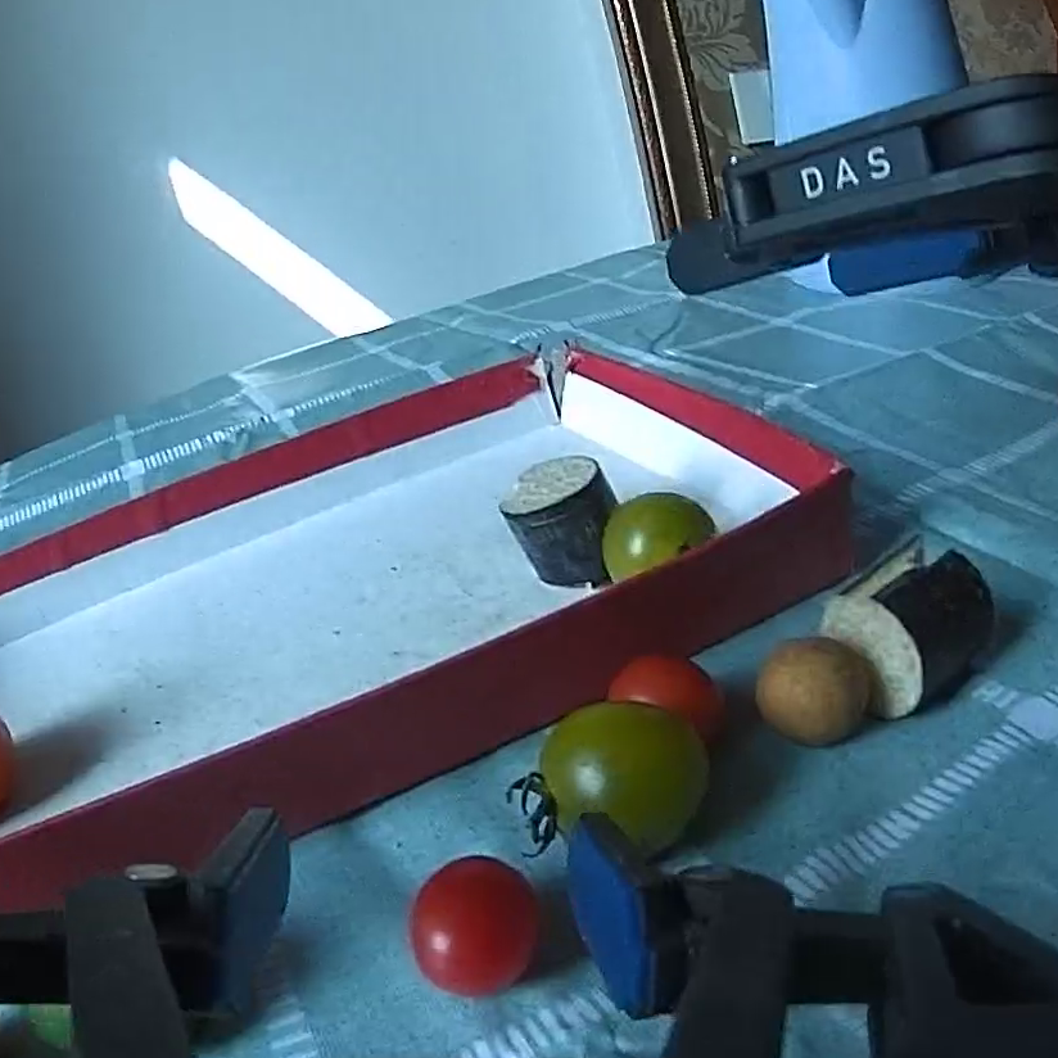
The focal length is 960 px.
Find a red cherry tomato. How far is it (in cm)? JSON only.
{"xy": [473, 923], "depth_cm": 16.6}
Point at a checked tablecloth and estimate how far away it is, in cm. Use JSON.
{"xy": [1032, 813], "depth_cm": 16.6}
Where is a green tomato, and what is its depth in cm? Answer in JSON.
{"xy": [625, 774], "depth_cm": 18.4}
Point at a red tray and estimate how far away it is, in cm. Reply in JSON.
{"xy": [316, 729], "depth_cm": 21.1}
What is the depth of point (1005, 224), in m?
0.162
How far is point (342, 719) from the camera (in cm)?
21.2
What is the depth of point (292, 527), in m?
0.383
